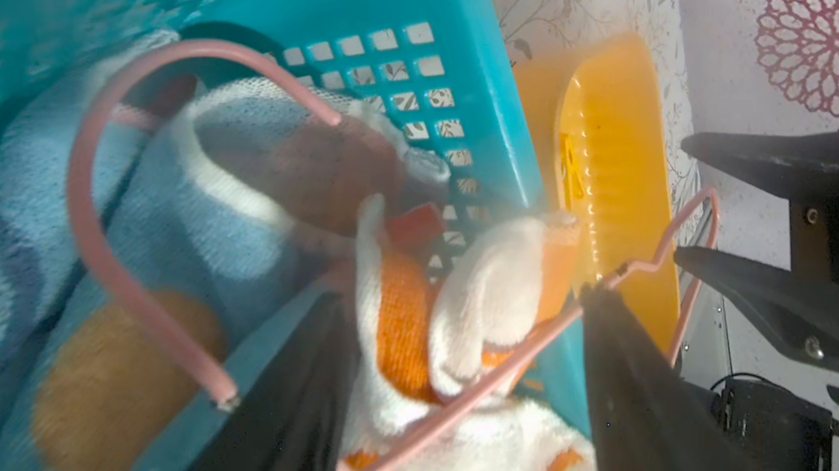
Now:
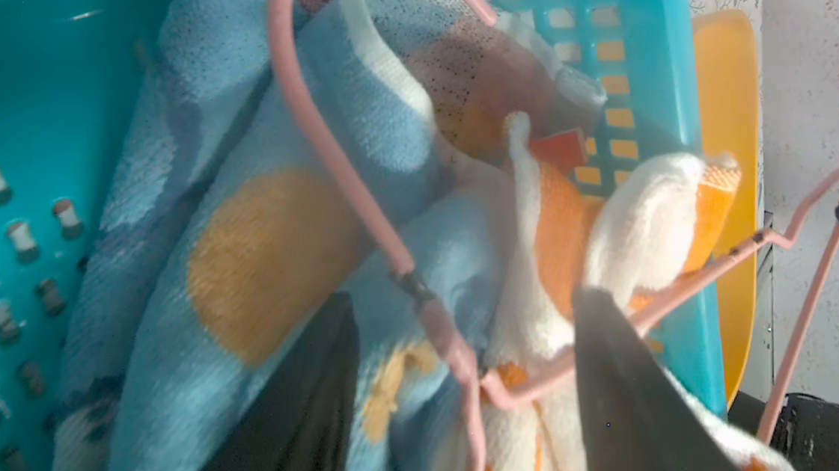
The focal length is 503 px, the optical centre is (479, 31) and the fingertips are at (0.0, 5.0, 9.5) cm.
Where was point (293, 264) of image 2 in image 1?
[142, 387]
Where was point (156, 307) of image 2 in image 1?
out of view
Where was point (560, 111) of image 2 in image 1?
[411, 189]
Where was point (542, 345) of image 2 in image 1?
[390, 428]
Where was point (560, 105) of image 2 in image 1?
[410, 183]
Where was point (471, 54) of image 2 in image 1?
[332, 140]
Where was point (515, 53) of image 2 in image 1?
[370, 136]
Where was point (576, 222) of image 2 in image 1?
[418, 303]
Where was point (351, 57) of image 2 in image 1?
[183, 182]
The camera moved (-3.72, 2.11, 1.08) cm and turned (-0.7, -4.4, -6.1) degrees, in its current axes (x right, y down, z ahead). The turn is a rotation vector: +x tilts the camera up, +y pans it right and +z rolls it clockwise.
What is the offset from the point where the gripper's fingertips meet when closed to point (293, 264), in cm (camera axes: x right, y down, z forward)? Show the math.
In image 1: (142, 387)
Lens distortion: small
Without the rotation = (142, 387) rotated by (0.7, 4.4, 6.1) degrees = (165, 327)
Shift in x = 165 - 293 = -128 px
Pixels from centre = 165 - 479 = -314 px
Depth = (focal length · move right - pixels from centre · move ahead) / shift = (503 · (-3.72) - (-314) · 1.08) / (-128) = (-1871.16 - (-339.12)) / (-128) = -1532.04 / (-128) = 12.0 cm
Right of the camera ≈ -4.4 cm
Down from the camera ≈ 5.2 cm
Offset = (right, down, depth) - fingertips = (-4.4, 5.2, 12.0) - (0.0, 5.0, 9.5) = (-4.4, 0.2, 2.5) cm
Between the fingers? no
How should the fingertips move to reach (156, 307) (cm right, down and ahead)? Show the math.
In image 1: out of view, so can't triangulate
Depth by eye ≈ 10.7 cm
Right of the camera ≈ -6.8 cm
Down from the camera ≈ 5.5 cm
Offset = (right, down, depth) - fingertips = (-6.8, 5.5, 10.7) - (0.0, 5.0, 9.5) = (-6.8, 0.5, 1.2) cm
Between the fingers? no
